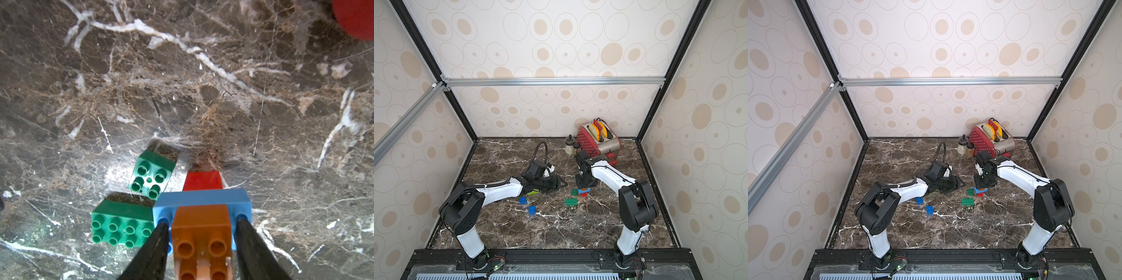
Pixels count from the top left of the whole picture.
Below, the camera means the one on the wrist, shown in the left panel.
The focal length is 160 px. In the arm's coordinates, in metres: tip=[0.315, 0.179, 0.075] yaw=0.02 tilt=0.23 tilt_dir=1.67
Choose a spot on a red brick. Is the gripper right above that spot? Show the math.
Red brick: pixel (202, 180)
Going straight down, the gripper lands at: (204, 228)
Gap right in the image ≈ -0.002 m
Gap up in the image ≈ 0.003 m
Image right, in the arm's axes = (cos(yaw), sin(yaw)) = (cos(0.02), sin(0.02)) = (1.000, 0.020)
Image up, in the arm's axes = (-sin(yaw), cos(yaw)) = (-0.020, 1.000)
Move = gap right × image right + gap up × image up = -0.002 × (1.000, 0.020) + 0.003 × (-0.020, 1.000) = (-0.002, 0.003) m
Goal = tip + move = (0.315, 0.179) + (-0.002, 0.003) = (0.313, 0.182) m
Length of the move = √((-0.002)² + 0.003²) = 0.004 m
Lined up (within 0.02 m)? 0.004 < 0.02, so yes
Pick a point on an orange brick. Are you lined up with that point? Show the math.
Orange brick: pixel (202, 225)
Going straight down, the gripper lands at: (204, 228)
Gap right in the image ≈ -0.001 m
Gap up in the image ≈ 0.009 m
Image right, in the arm's axes = (cos(yaw), sin(yaw)) = (cos(0.02), sin(0.02)) = (1.000, 0.020)
Image up, in the arm's axes = (-sin(yaw), cos(yaw)) = (-0.020, 1.000)
Move = gap right × image right + gap up × image up = -0.001 × (1.000, 0.020) + 0.009 × (-0.020, 1.000) = (-0.001, 0.009) m
Goal = tip + move = (0.315, 0.179) + (-0.001, 0.009) = (0.314, 0.188) m
Length of the move = √((-0.001)² + 0.009²) = 0.009 m
Lined up (within 0.02 m)? 0.009 < 0.02, so yes
